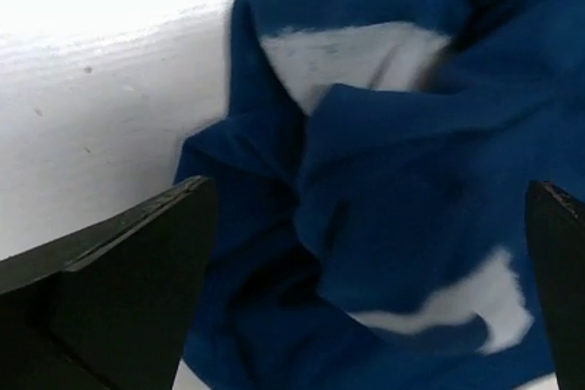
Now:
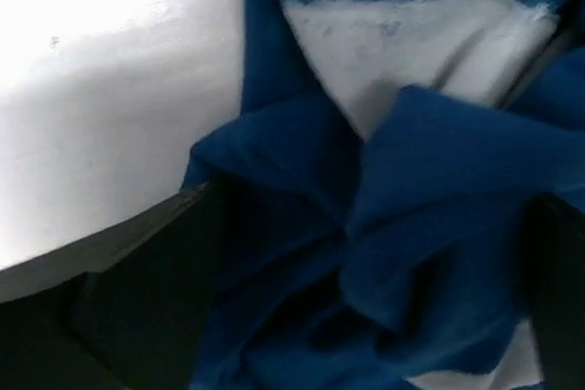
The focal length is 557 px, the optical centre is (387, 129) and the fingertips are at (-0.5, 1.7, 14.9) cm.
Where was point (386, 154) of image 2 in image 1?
[323, 123]
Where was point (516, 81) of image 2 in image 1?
[424, 82]
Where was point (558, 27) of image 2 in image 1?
[451, 45]
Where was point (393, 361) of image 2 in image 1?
[331, 295]
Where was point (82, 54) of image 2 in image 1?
[108, 79]
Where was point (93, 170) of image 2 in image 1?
[112, 167]
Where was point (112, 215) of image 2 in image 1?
[119, 205]
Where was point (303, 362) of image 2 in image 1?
[275, 319]
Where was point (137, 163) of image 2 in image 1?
[146, 161]
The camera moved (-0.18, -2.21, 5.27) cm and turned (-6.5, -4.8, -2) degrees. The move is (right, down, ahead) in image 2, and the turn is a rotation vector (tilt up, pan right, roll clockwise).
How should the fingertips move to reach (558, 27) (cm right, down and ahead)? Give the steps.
Match in image 1: (451, 45)
Lens distortion: small
With the camera's turn undone = (451, 45) rotated by (6.5, 4.8, 2) degrees = (505, -19)
Parallax in x = 505 - 558 = -53 px
Pixels from centre = 505 - 387 = 118 px
Depth = (focal length × move right - pixels from centre × move ahead) / parallax = (557 × (-0.18) - 118 × 5.27) / (-53) = (-100.26 - 621.86) / (-53) = -722.12 / (-53) = 13.6 cm
Right of the camera = (x - centre x) × depth / focal length = (558 - 387) × 13.6 / 557 = 4.2 cm
Down from the camera = (y - centre y) × depth / focal length = (27 - 129) × 13.6 / 557 = -2.5 cm
From the fingertips = (right, down, depth) - fingertips = (4.2, -2.5, 13.6) - (-0.5, 1.7, 14.9) = (4.7, -4.2, -1.3) cm
If I closed now, would that point be between the fingertips? no
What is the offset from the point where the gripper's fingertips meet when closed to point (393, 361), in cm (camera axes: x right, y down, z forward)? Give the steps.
Match in image 1: (331, 295)
Lens distortion: small
With the camera's turn undone = (331, 295) rotated by (6.5, 4.8, 2) degrees = (374, 226)
Parallax in y = 226 - 361 = -135 px
Pixels from centre = 226 - 129 = 97 px
Depth = (focal length × move down - pixels from centre × move ahead) / parallax = (557 × (-2.21) - 97 × 5.27) / (-135) = (-1230.97 - 511.19) / (-135) = -1742.16 / (-135) = 12.9 cm
Right of the camera = (x - centre x) × depth / focal length = (393 - 387) × 12.9 / 557 = 0.1 cm
Down from the camera = (y - centre y) × depth / focal length = (361 - 129) × 12.9 / 557 = 5.4 cm
From the fingertips = (right, down, depth) - fingertips = (0.1, 5.4, 12.9) - (-0.5, 1.7, 14.9) = (0.6, 3.7, -2.0) cm
If I closed now, would that point be between the fingertips? maybe
